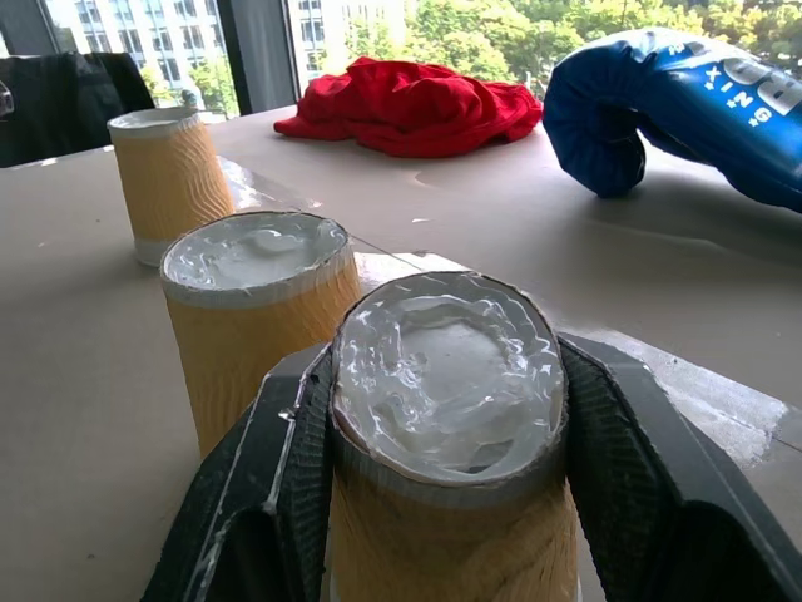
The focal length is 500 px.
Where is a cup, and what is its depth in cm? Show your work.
Location: (177, 191)
Endpoints: (124, 194), (222, 172)
Size in the image = √((222 − 124)² + (194 − 172)²) = 100 px
Physical size ≈ 5.7 cm
Depth = focal length × physical size ÷ size in the image = 500 × 5.7 ÷ 100 = 28.5 cm
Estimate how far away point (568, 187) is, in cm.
39.0
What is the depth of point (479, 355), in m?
0.094
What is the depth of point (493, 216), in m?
0.352
